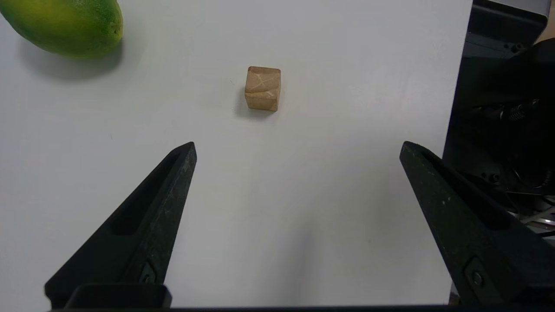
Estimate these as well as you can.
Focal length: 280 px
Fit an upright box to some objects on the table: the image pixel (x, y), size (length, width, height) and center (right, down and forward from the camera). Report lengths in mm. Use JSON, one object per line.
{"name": "wooden cube", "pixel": [262, 90], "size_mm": [27, 25, 26], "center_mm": [-11, -51, 224]}

